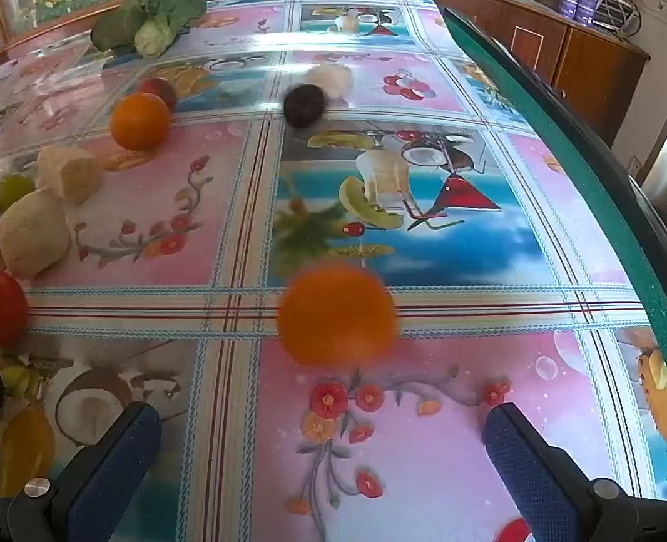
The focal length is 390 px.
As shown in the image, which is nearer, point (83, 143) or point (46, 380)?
point (46, 380)

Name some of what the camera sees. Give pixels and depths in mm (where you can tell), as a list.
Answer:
- blurred orange fruit [336, 313]
- wooden cabinet [591, 64]: 942 mm

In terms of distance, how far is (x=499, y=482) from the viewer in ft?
0.313

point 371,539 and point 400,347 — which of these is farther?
point 400,347

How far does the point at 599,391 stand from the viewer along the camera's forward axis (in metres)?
0.113

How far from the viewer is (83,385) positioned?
11.0cm

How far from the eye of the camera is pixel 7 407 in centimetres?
10.0

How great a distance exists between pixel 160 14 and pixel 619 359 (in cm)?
46.5

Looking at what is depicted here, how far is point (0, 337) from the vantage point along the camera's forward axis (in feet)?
0.354

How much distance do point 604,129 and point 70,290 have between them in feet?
5.326

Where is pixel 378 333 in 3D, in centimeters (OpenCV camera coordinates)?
(1.5, 2.1, 12.7)

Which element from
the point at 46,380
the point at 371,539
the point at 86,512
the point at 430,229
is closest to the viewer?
the point at 86,512

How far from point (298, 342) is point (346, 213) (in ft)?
0.217

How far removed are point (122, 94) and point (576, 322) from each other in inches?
13.60

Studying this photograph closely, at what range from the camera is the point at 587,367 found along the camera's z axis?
0.393 feet

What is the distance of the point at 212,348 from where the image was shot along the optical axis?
0.404 ft

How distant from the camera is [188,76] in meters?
0.277

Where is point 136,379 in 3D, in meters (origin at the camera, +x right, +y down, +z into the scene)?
(-0.066, 0.036, 0.114)
